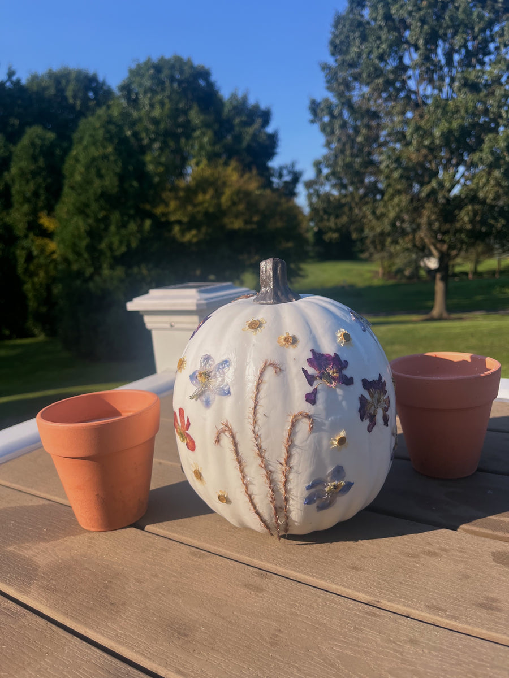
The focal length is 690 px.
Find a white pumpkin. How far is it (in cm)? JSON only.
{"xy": [284, 409], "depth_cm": 51.4}
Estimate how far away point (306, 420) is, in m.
0.51
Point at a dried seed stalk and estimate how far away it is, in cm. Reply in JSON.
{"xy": [258, 438], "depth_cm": 51.7}
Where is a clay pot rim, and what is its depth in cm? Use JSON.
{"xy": [102, 421], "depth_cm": 56.5}
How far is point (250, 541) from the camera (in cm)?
56.2
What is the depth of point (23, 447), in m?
0.80
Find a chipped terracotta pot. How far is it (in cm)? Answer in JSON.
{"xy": [103, 453], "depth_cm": 57.0}
